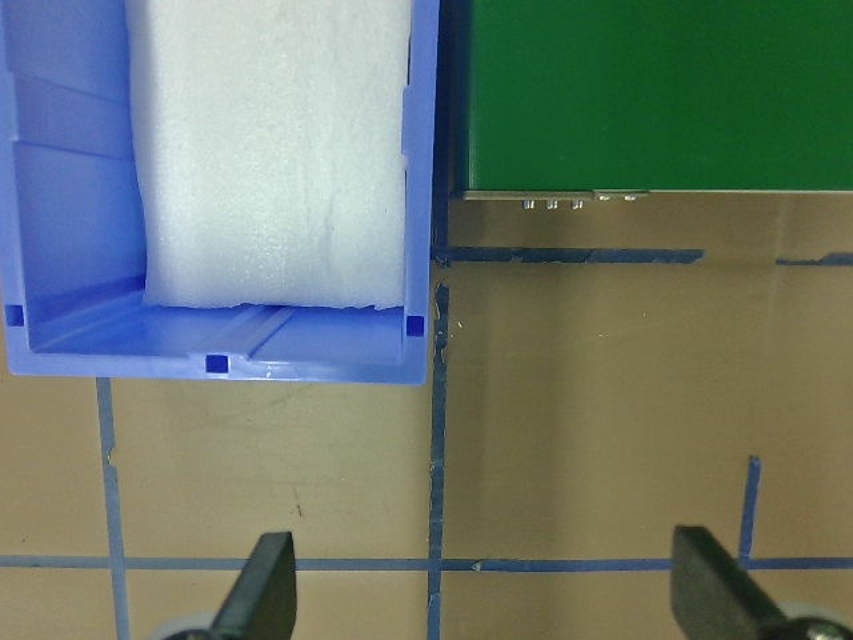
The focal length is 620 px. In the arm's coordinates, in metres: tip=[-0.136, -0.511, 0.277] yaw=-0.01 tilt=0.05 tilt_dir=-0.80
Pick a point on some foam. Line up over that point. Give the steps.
Foam: pixel (268, 100)
Spot straight below the gripper: (437, 345)
Offset right in the picture ≈ -0.102 m
Offset up in the picture ≈ 0.161 m
Picture right, in the arm's axes = (cos(yaw), sin(yaw)) = (cos(-0.01), sin(-0.01)) = (1.000, -0.010)
Picture up, in the arm's axes = (-sin(yaw), cos(yaw)) = (0.010, 1.000)
Move = offset right × picture right + offset up × picture up = -0.102 × (1.000, -0.010) + 0.161 × (0.010, 1.000) = (-0.100, 0.162) m
Target = tip + move = (-0.136, -0.511) + (-0.100, 0.162) = (-0.236, -0.349) m
Length of the move = √((-0.100)² + 0.162²) = 0.190 m
Already lined up (within 0.02 m)? 0.190 ≥ 0.02, so no
